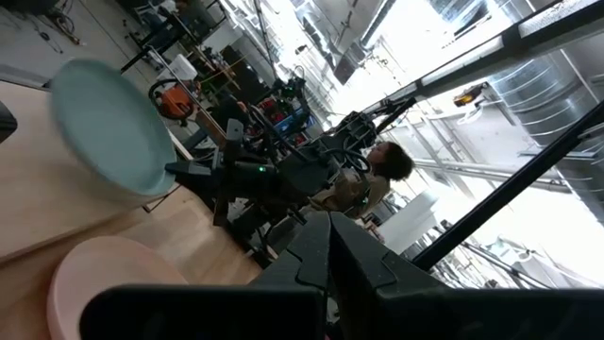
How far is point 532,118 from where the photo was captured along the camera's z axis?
8.196 ft

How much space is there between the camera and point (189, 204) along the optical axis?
680 millimetres

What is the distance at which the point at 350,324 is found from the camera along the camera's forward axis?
76 millimetres

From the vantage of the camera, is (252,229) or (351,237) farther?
(252,229)

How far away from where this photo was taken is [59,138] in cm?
39.1

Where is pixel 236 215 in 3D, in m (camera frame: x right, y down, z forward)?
(-0.167, 0.107, 0.756)

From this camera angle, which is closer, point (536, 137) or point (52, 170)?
point (52, 170)

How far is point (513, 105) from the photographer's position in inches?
100.52

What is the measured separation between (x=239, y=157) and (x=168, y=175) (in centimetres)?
10.9

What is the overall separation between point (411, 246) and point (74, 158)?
5039mm

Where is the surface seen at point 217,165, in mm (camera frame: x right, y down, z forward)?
(-124, -10, 438)

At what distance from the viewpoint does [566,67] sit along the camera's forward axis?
201.3 centimetres

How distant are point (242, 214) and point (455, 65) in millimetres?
2299

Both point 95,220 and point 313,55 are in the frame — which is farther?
point 313,55

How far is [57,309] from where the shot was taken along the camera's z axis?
0.275 meters

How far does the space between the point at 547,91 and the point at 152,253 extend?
2793 mm

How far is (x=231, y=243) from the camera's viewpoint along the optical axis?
725 millimetres

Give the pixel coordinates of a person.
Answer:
[377, 166]
